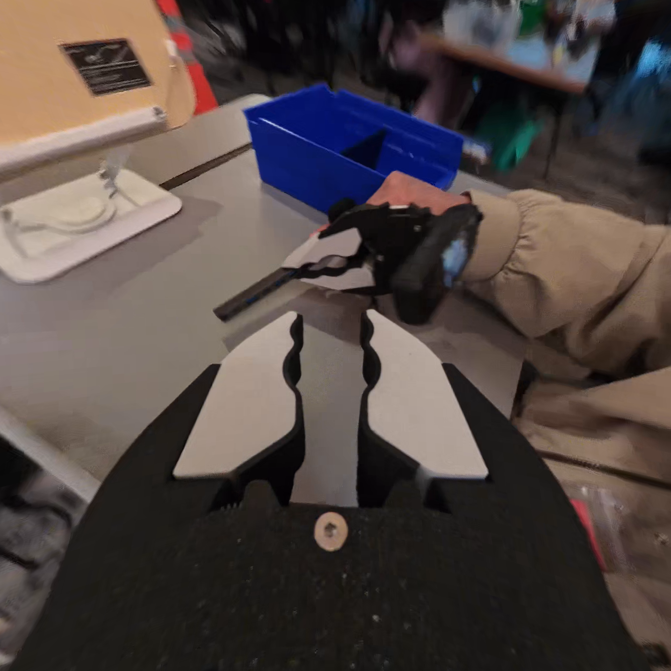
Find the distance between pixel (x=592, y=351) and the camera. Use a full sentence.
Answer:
Pixel (x=592, y=351) appears at a camera distance of 34.2cm.
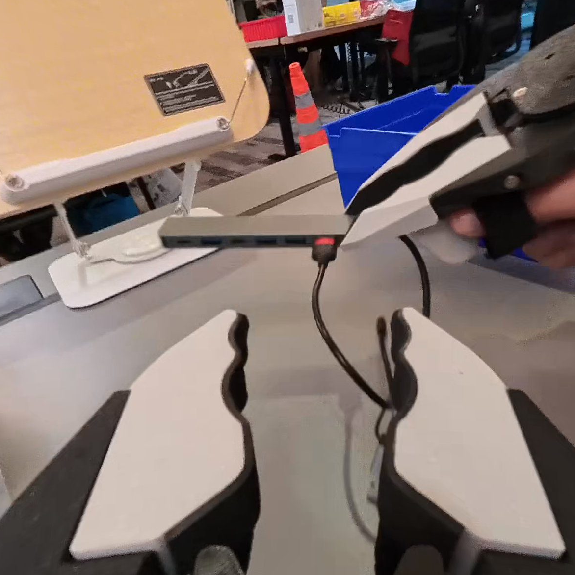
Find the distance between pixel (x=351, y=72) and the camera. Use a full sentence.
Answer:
Pixel (x=351, y=72) appears at a camera distance of 520.8cm.
